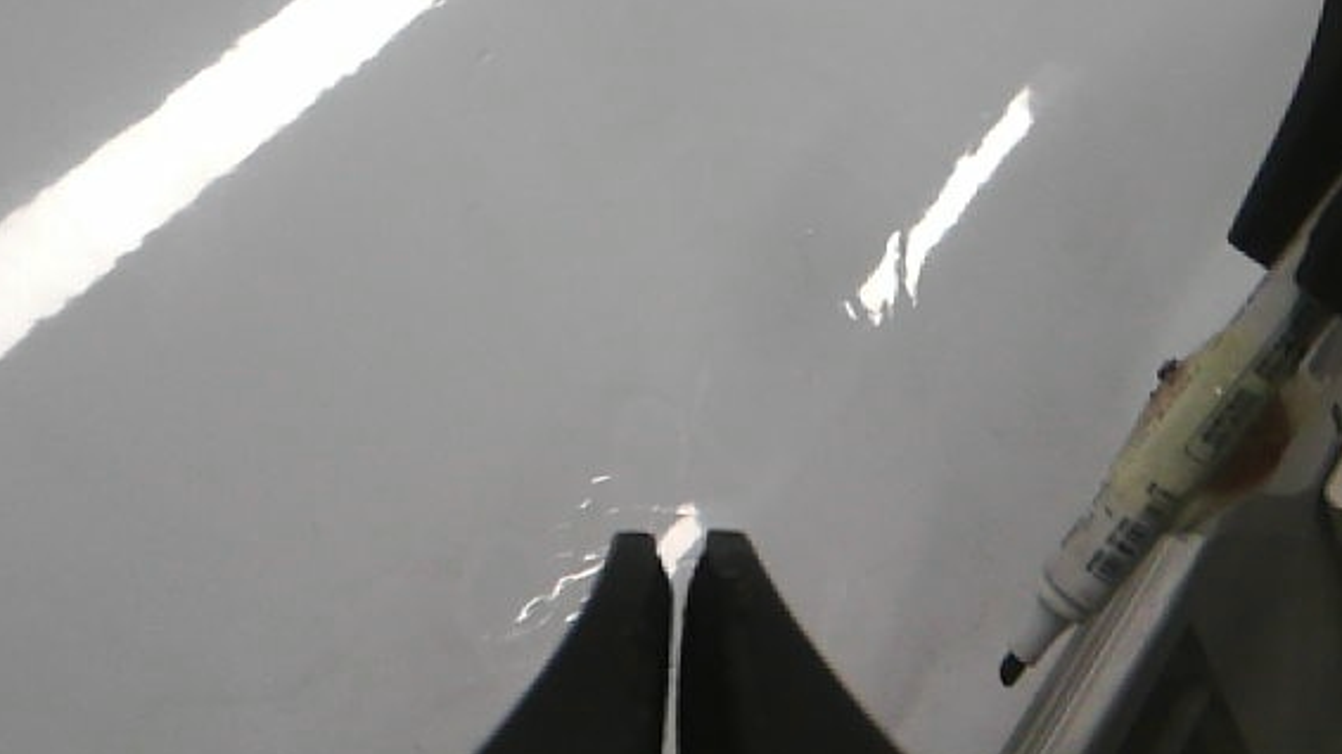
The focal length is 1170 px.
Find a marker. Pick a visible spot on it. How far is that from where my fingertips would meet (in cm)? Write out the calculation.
Where the fingertips would meet: pixel (672, 617), depth: about 11.6 cm
Marker: pixel (1210, 397), depth: about 23.2 cm
Forward = object depth - fingertip depth = 23.2 - 11.6 = 11.6 cm
Right of the fingertips: about 10.6 cm
Down from the fingertips: about -1.1 cm
Total distance = sqrt(forward^2 + right^2 + down^2) = sqrt(11.6^2 + 10.6^2 + (-1.1)^2) = 15.8 cm
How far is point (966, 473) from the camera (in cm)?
34.1
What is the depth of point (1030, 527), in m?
0.338
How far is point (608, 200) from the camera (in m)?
0.350
